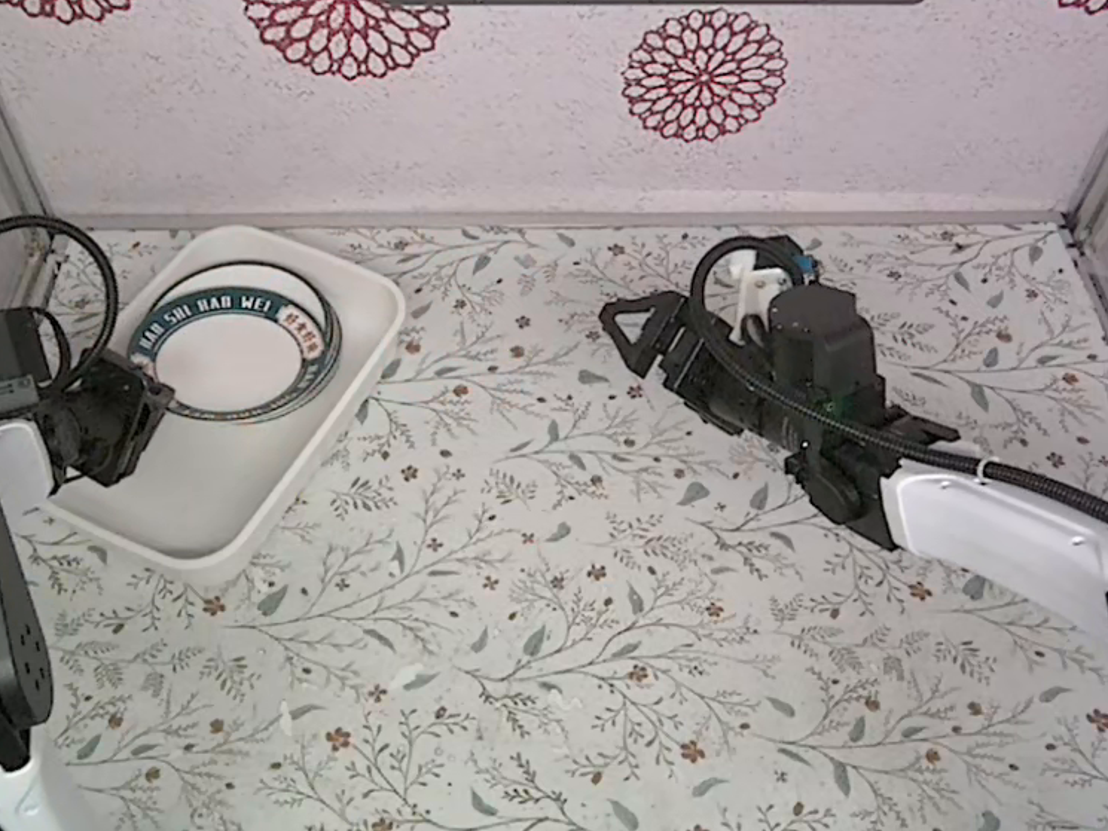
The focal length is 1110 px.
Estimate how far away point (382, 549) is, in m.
0.99
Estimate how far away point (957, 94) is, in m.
1.18
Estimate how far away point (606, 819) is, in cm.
83.9
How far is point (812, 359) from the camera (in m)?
0.71
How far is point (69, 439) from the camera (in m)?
0.78
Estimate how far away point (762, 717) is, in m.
0.89
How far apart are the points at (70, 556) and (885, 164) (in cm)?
93.6
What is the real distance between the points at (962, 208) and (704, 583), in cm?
60.2
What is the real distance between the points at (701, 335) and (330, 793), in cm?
45.1
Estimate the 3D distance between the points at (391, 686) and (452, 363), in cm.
34.0
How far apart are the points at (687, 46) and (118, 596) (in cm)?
75.6
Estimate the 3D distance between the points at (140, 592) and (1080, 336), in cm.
95.4
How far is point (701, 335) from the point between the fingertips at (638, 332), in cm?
11.1
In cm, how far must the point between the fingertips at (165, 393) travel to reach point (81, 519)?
13.4
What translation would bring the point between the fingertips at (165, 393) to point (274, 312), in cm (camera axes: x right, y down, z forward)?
7.7, -7.3, 9.2
